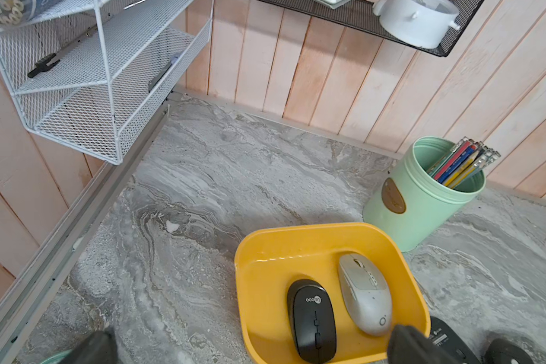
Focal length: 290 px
Tell me the sideways distance I'd have to cover to line up with the green cup.
=> 22.7 centimetres to the right
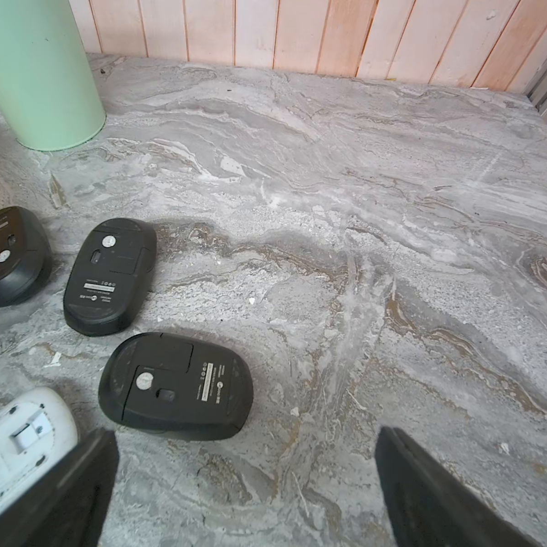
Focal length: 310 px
Tell me the sideways distance I'd have to cover to line up with the oval black mouse at pixel x=177, y=390.
=> 4.6 centimetres to the left
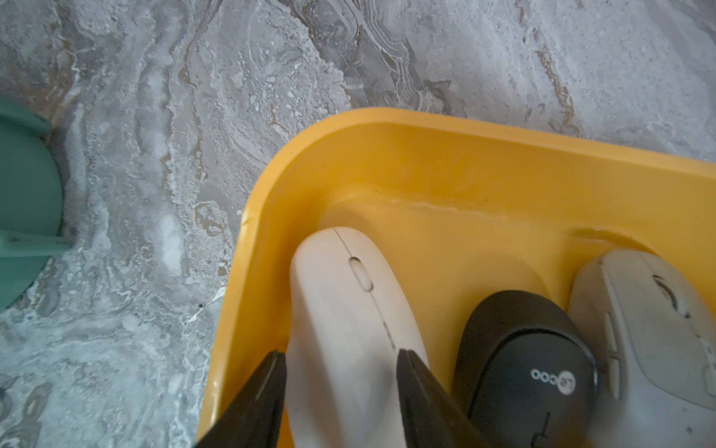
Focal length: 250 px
Tell me the sideways distance I'd have to cover to line up with the black mouse at pixel x=525, y=378.
=> 7.4 centimetres to the right
